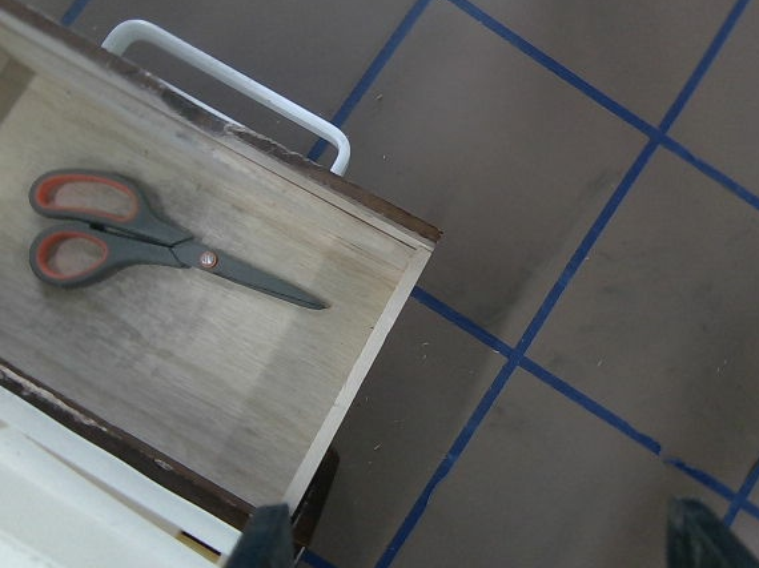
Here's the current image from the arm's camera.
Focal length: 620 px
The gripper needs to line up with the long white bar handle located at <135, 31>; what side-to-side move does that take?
left 19.6 cm
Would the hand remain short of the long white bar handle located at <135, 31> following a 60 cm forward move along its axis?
no
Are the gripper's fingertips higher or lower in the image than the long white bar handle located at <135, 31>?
lower
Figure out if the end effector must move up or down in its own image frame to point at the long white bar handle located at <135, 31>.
up
